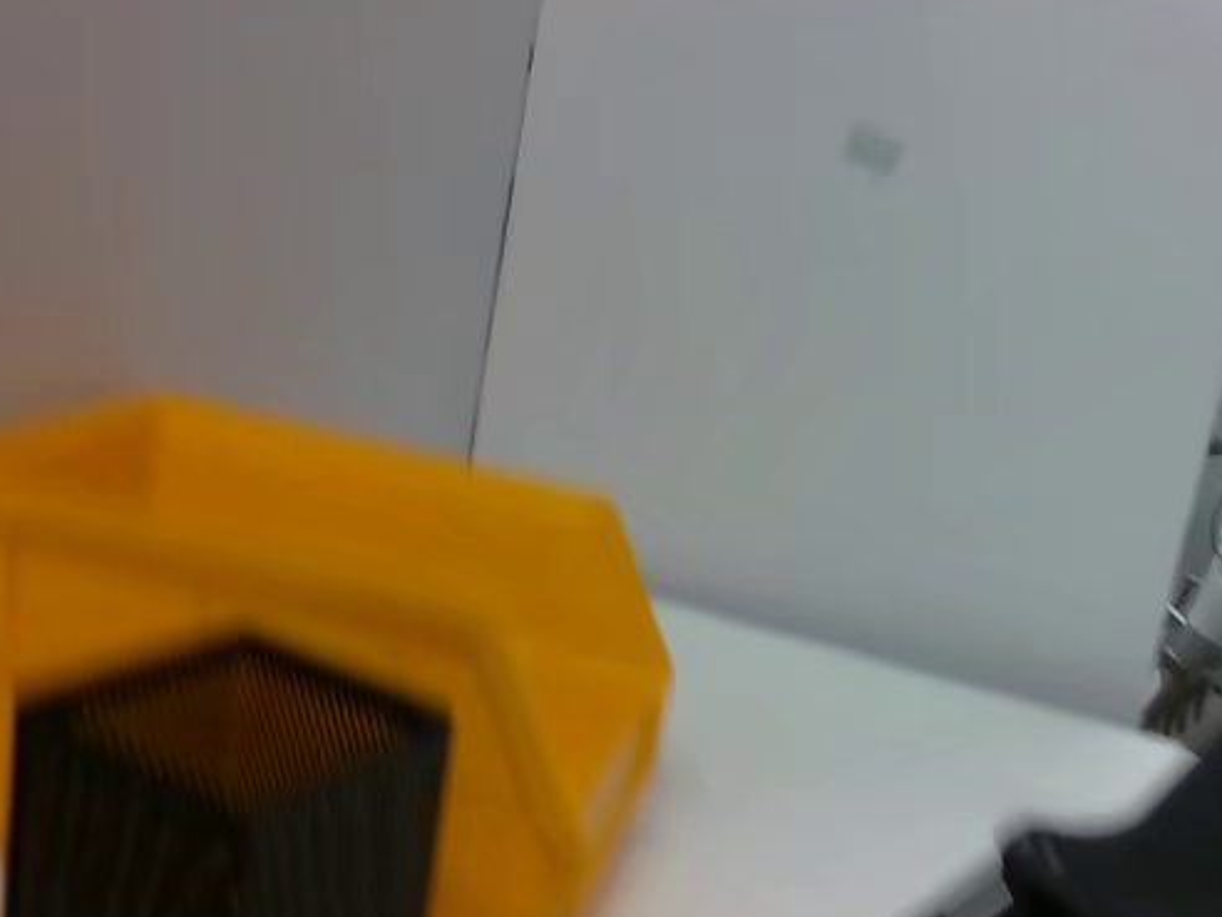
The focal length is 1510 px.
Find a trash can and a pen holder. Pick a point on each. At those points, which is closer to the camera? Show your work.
Trash can: pixel (321, 580), depth ≈ 42.9 cm
Pen holder: pixel (222, 856), depth ≈ 31.5 cm
Depths: 31.5 < 42.9
Closer: pen holder
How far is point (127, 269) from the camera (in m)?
0.557
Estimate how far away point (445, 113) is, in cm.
75.7
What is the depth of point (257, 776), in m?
0.401
